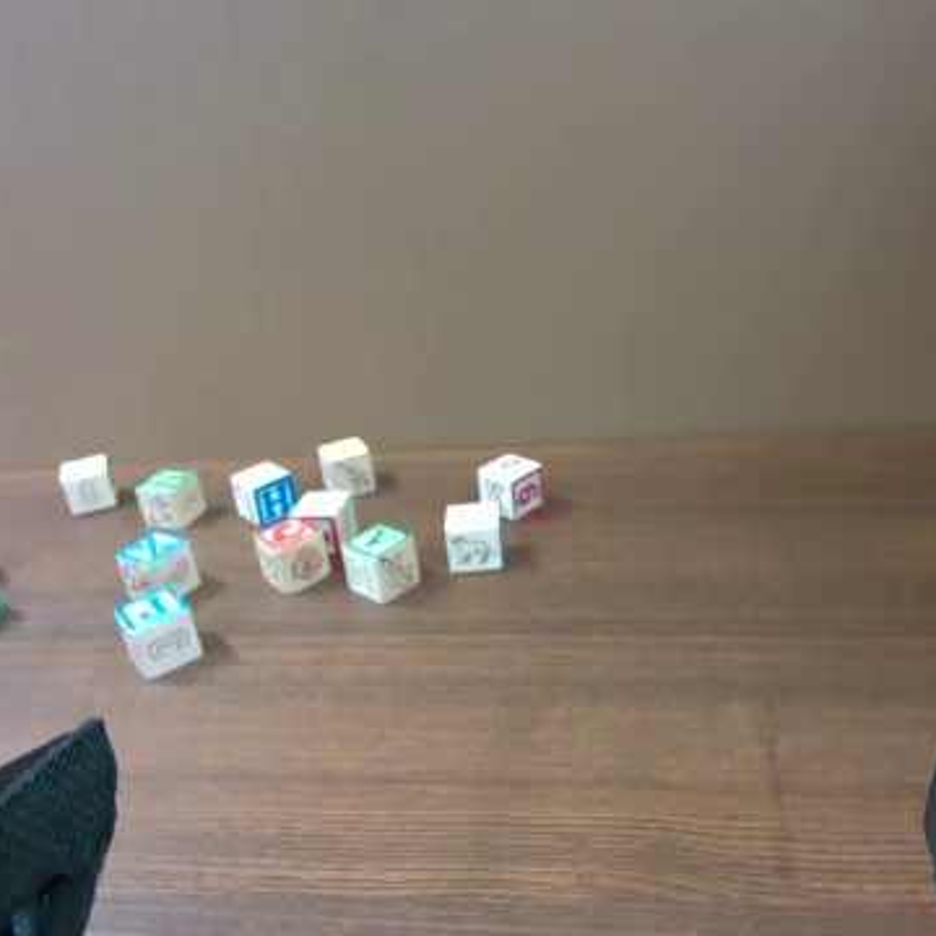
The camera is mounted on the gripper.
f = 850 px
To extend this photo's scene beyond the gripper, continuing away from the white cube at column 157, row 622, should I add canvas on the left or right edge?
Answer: right
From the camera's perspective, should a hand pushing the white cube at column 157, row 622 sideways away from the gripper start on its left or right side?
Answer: right
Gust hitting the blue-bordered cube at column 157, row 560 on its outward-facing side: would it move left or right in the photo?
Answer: right
